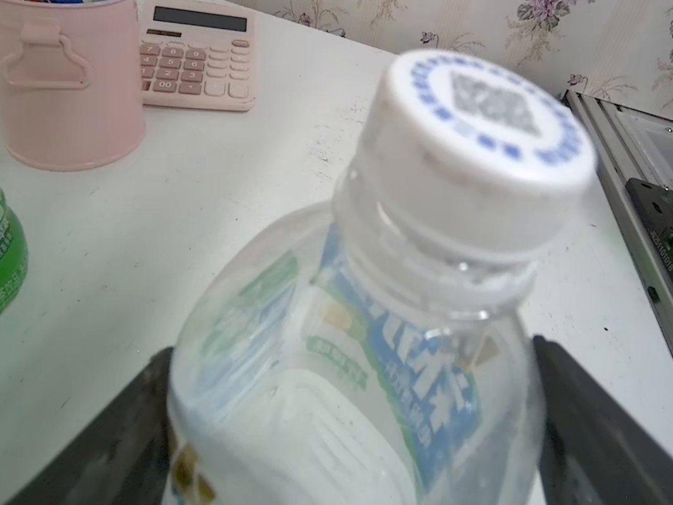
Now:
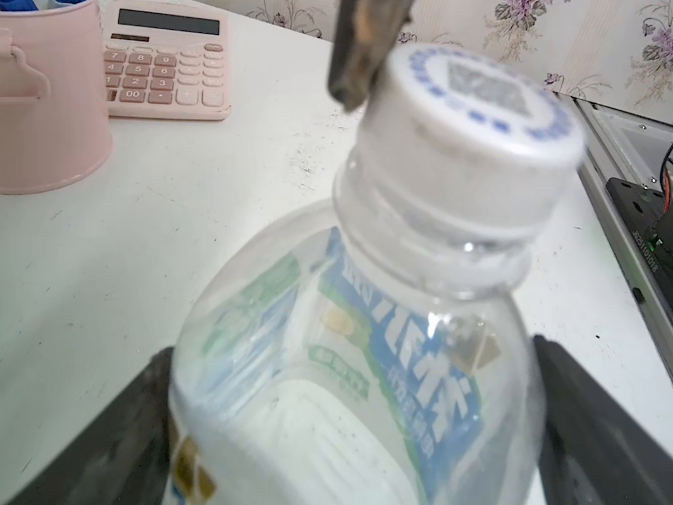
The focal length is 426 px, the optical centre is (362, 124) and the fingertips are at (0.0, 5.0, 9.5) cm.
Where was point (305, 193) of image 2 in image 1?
[322, 181]
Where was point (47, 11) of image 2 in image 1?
[91, 3]
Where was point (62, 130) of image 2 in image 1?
[101, 114]
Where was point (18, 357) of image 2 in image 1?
[59, 312]
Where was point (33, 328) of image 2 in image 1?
[73, 288]
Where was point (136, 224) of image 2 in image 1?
[165, 202]
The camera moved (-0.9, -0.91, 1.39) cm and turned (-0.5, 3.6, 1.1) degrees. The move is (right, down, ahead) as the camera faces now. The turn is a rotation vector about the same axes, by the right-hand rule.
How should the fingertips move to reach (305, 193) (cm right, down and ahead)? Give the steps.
In image 1: (322, 181)
Lens distortion: small
With the camera's turn undone = (322, 181) rotated by (0.5, -3.6, -1.1) degrees = (296, 179)
Parallax in y = 179 − 193 = -14 px
Pixels from centre = 179 − 124 = 55 px
Depth = (focal length × move down − pixels from centre × move ahead) / parallax = (426 × (-0.91) − 55 × 1.39) / (-14) = (-387.66 − 76.45) / (-14) = -464.11 / (-14) = 33.2 cm
Right of the camera ≈ -4.4 cm
Down from the camera ≈ 5.0 cm
Offset = (right, down, depth) − fingertips = (-4.4, 5.0, 33.2) − (0.0, 5.0, 9.5) = (-4.4, 0.0, 23.7) cm
Is that point where the fingertips would close? no
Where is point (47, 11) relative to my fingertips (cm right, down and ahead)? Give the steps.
In image 1: (91, 3)
Lens distortion: small, but non-square pixels can throw off triangulation
Depth ≈ 23.1 cm
Right of the camera ≈ -17.1 cm
Down from the camera ≈ -5.8 cm
Offset = (right, down, depth) − fingertips = (-17.1, -5.8, 23.1) − (0.0, 5.0, 9.5) = (-17.1, -10.8, 13.6) cm
Is that point where the fingertips would close? no
